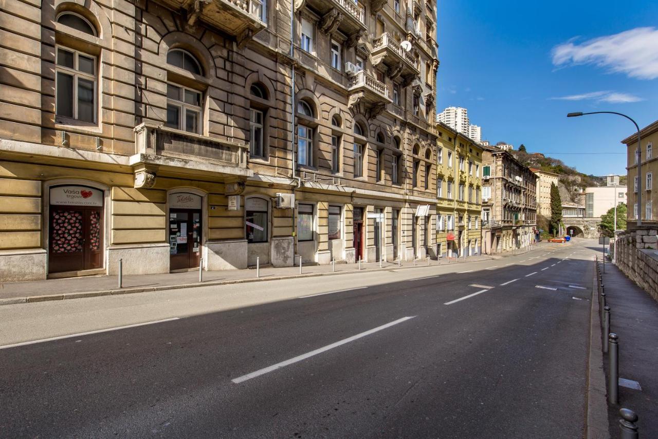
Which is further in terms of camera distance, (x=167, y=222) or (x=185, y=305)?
(x=167, y=222)

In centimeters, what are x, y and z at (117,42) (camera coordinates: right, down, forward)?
(-760, -637, 1235)

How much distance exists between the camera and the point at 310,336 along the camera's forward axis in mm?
6398

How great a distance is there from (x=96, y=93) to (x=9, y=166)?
148 inches

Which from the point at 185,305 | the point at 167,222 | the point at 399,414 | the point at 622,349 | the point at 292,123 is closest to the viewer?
the point at 399,414

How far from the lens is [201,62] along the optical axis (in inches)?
599

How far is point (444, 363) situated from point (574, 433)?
1.93m

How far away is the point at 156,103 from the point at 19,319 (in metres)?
9.28

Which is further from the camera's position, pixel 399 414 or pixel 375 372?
pixel 375 372

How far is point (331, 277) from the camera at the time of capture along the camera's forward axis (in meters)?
16.0

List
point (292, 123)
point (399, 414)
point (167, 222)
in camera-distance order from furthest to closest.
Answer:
point (292, 123)
point (167, 222)
point (399, 414)

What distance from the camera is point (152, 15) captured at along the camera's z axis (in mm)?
13391

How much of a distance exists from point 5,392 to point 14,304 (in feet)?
18.4

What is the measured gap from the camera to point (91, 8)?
11844mm

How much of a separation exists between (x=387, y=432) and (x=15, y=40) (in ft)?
46.7

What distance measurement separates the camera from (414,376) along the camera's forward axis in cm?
487

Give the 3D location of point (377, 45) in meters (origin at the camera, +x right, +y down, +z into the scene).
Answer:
(3.64, -13.07, 25.78)

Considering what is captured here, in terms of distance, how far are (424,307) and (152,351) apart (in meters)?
6.68

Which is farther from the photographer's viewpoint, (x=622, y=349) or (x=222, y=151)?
(x=222, y=151)

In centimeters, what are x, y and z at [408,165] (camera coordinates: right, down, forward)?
(692, -470, 2994)

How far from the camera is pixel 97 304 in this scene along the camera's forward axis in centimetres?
844

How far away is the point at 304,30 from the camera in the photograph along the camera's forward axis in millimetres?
20719

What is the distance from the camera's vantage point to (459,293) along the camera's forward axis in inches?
469
